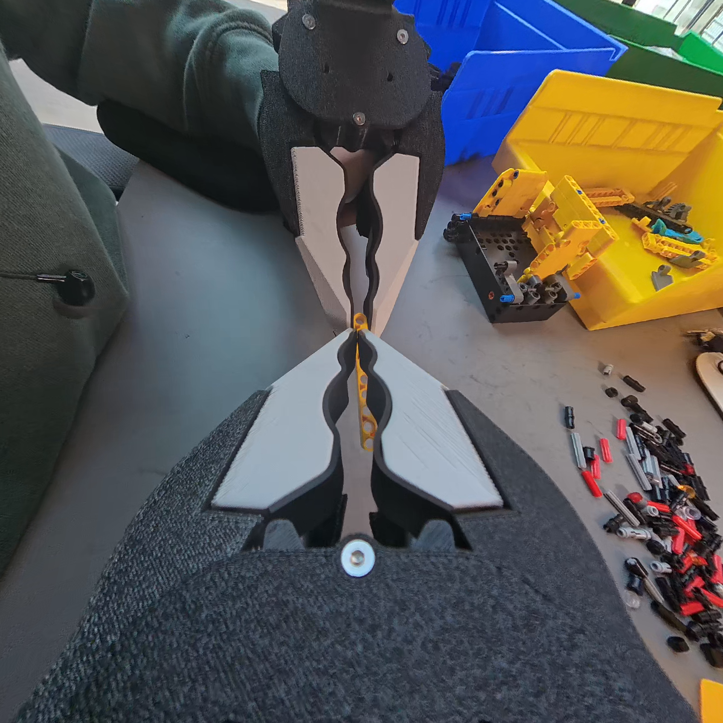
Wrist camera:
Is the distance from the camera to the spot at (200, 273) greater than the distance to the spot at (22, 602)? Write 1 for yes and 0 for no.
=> 1
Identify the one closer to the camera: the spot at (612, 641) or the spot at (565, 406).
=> The spot at (612, 641).
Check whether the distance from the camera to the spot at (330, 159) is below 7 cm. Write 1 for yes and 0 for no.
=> 0
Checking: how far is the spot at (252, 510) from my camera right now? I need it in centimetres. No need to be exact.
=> 6 cm.
